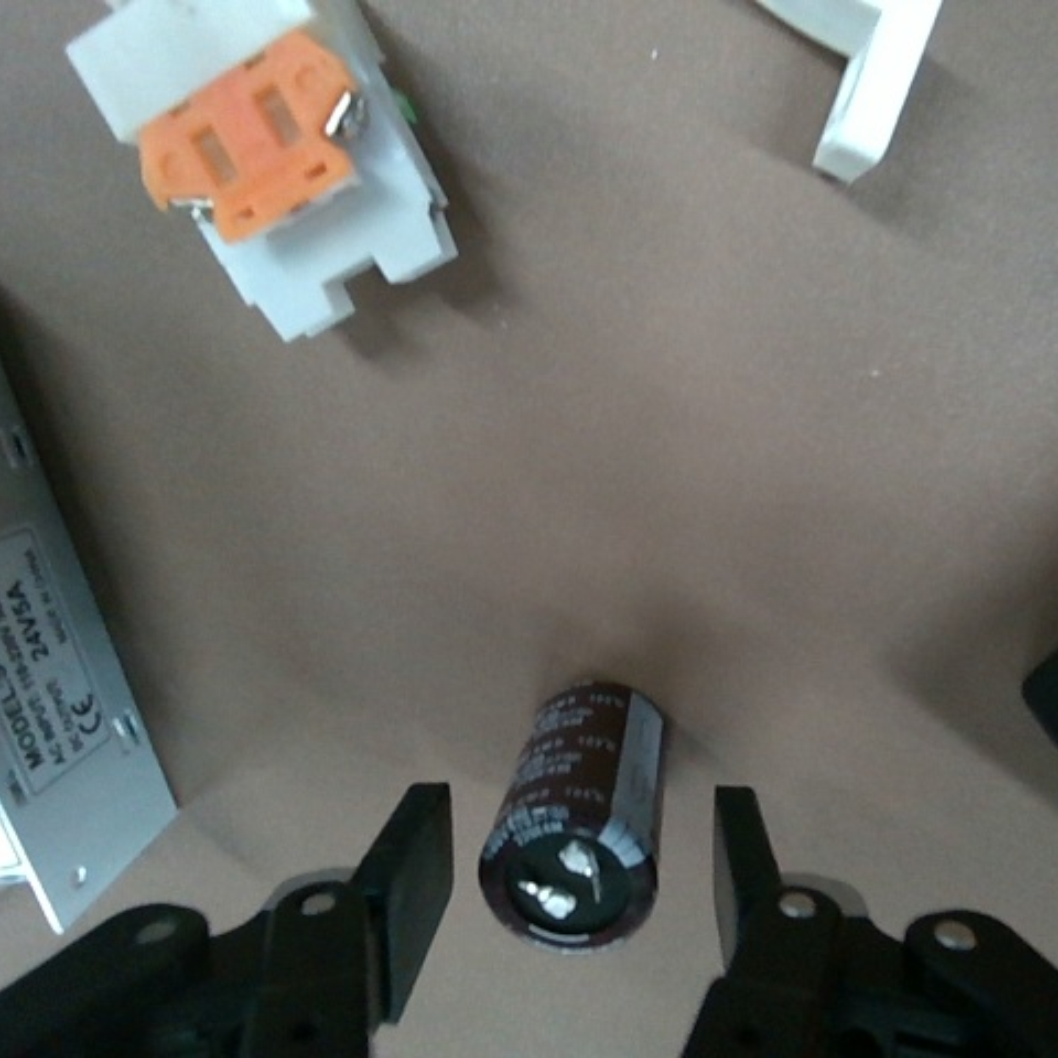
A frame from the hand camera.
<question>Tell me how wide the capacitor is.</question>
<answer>2.8 centimetres.</answer>
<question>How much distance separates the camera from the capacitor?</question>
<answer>13.7 centimetres.</answer>
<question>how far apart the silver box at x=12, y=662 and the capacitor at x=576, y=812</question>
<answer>11.2 centimetres.</answer>
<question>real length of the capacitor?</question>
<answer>4.9 centimetres.</answer>
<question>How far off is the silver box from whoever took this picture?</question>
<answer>15.9 centimetres.</answer>
